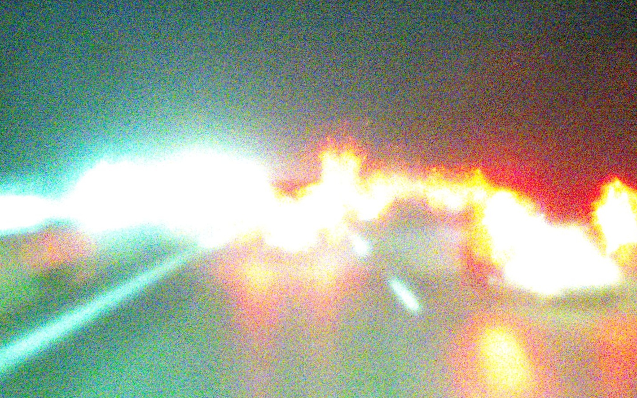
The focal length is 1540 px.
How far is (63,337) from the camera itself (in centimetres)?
1526

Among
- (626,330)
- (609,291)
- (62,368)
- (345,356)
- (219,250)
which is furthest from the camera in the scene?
(219,250)

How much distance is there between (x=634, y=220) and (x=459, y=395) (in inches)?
302

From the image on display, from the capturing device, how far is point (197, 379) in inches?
448

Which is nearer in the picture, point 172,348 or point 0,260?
point 172,348

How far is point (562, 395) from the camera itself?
36.6 feet

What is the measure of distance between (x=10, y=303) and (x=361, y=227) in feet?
40.5

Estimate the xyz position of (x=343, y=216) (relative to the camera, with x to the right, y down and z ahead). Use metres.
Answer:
(0.47, 0.34, 29.15)

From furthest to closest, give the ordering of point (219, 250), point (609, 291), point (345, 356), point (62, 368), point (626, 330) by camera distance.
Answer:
1. point (219, 250)
2. point (609, 291)
3. point (626, 330)
4. point (345, 356)
5. point (62, 368)

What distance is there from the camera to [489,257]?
18.2 meters

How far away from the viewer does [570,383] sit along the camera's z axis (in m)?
11.8

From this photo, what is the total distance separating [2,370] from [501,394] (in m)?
4.18

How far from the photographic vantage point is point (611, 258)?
17950 mm

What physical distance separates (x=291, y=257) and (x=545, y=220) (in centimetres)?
1163

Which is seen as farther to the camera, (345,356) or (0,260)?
(0,260)

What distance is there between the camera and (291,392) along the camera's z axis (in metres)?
11.3

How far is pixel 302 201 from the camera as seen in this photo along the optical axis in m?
29.0

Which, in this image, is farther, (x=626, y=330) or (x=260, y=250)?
(x=260, y=250)

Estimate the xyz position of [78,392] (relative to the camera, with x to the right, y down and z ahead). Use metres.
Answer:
(-1.72, 1.38, 11.07)

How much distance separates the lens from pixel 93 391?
37.2ft

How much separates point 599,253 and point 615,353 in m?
3.96

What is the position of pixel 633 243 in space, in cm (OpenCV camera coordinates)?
(370, 52, 1802)

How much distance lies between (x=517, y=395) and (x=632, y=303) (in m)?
7.74
